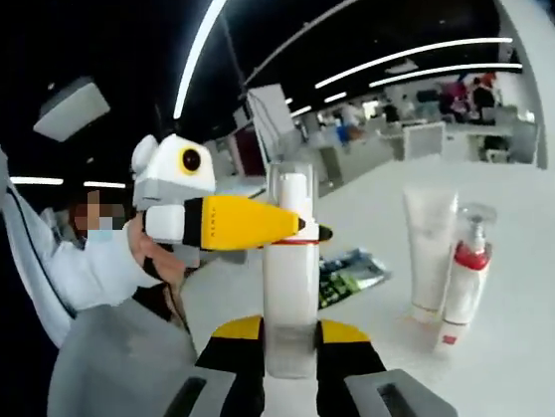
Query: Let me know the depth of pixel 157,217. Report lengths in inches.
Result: 4.4
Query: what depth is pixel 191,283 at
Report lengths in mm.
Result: 544
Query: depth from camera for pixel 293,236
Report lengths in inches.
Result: 3.8
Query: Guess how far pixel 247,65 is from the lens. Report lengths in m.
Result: 3.199
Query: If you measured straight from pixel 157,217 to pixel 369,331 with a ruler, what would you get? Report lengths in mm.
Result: 278
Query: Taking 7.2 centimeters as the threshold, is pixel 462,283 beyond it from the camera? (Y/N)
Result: Y.
